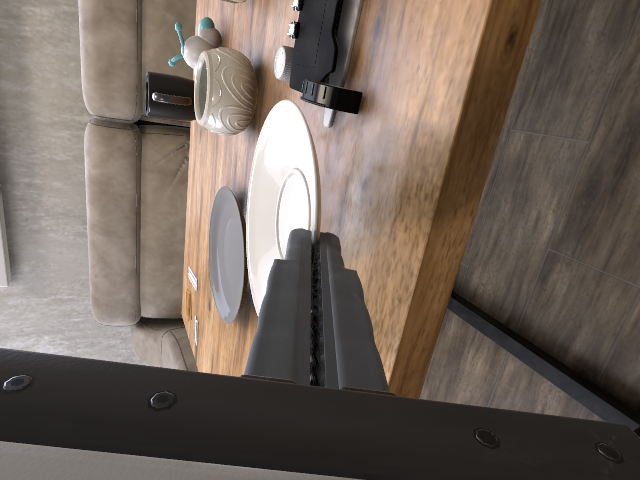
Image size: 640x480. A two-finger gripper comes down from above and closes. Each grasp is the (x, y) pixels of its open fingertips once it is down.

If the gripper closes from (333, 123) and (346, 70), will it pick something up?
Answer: Yes

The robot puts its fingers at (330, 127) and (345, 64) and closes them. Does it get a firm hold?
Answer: Yes

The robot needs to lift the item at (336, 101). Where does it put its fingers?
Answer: [[332, 122], [343, 70]]

